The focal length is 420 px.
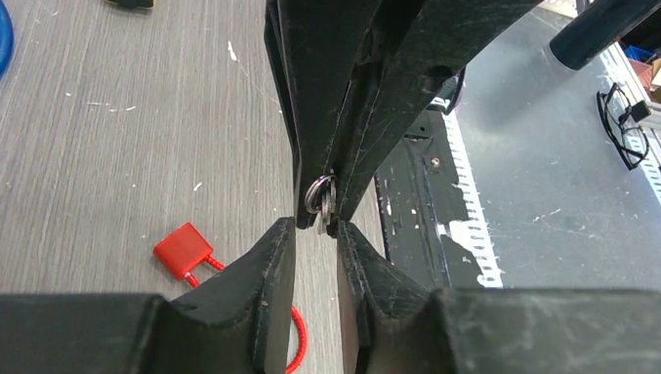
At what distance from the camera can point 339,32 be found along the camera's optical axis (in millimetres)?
89

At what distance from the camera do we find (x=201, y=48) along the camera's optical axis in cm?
43.4

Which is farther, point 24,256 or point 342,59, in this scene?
point 24,256

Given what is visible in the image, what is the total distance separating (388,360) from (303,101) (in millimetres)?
72

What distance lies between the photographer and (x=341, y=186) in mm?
139

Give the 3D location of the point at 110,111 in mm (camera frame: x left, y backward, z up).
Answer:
(194, -364, 66)

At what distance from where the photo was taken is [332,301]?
363mm

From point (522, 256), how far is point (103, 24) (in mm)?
497

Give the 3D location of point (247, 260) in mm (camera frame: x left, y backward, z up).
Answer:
(20, -103, -18)

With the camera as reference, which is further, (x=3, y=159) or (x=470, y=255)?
(x=470, y=255)

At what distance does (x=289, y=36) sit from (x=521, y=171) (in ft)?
1.67

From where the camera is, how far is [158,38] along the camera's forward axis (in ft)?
1.38

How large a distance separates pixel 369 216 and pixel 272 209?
0.10 metres

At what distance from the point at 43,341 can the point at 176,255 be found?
29.9 cm

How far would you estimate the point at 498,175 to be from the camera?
513 mm

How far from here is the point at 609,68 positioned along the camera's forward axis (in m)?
0.75

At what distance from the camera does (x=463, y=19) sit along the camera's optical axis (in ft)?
0.28

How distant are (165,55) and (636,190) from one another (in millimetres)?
645

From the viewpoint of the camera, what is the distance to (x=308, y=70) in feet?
0.33

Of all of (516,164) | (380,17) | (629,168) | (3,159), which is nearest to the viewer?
(380,17)

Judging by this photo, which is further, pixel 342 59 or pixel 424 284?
pixel 424 284

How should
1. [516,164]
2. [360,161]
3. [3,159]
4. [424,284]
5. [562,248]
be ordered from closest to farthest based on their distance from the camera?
1. [360,161]
2. [3,159]
3. [424,284]
4. [562,248]
5. [516,164]

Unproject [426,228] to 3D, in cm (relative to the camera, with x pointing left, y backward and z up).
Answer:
(-9.8, -43.5, -4.3)
